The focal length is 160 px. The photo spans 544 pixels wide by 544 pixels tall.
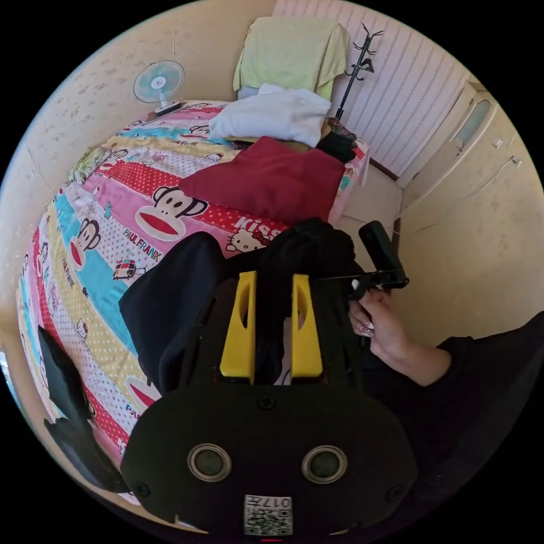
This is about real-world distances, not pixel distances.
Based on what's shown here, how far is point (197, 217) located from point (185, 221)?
3.4cm

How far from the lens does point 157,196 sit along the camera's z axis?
35.9cm

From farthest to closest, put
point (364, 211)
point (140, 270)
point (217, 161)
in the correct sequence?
point (364, 211) → point (217, 161) → point (140, 270)

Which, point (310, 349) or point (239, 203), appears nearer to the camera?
point (310, 349)

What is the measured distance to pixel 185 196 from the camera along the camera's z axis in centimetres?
36.9

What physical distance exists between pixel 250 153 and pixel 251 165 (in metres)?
0.064

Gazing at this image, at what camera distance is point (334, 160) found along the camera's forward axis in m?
0.352

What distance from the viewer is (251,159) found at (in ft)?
1.091

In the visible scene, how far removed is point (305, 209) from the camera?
1.141 feet

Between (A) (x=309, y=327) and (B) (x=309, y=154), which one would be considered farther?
(B) (x=309, y=154)

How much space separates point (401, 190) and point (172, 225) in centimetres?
250.5

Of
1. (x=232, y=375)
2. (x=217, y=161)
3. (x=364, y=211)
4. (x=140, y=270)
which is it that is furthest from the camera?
(x=364, y=211)

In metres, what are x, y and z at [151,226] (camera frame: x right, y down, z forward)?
(-0.325, -0.138, 0.331)

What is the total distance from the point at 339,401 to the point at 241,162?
454mm

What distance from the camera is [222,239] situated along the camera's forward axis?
343 mm

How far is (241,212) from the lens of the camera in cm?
36.8

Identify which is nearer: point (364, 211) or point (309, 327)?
point (309, 327)

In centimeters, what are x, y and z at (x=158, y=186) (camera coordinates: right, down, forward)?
(-36.4, -28.9, 37.0)

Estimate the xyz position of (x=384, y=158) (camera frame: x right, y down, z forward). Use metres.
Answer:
(1.385, -1.529, 1.383)

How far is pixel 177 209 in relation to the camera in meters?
0.354

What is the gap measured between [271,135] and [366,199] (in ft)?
4.382

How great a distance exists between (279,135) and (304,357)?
0.551 metres

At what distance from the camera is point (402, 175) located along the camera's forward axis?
1.413m
